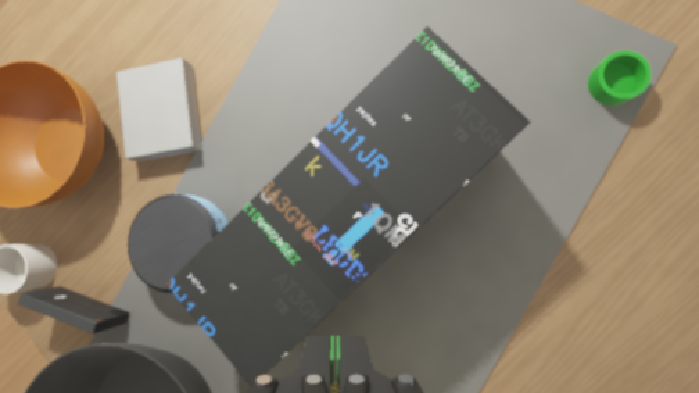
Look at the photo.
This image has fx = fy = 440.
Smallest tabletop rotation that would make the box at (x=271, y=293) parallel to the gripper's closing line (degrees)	44°
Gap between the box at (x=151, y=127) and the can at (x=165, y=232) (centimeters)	4.1 cm
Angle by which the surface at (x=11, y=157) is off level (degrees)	49°
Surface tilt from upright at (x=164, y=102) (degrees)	90°
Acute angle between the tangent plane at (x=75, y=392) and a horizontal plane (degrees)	68°
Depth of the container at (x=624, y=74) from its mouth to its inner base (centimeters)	1.7 cm
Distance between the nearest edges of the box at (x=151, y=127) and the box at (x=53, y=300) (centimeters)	13.7 cm
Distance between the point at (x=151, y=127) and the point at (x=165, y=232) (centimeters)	10.0 cm
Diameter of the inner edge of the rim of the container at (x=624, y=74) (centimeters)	3.0 cm
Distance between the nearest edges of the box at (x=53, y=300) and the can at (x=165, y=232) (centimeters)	4.6 cm
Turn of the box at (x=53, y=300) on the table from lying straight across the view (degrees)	17°
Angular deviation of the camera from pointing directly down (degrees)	9°
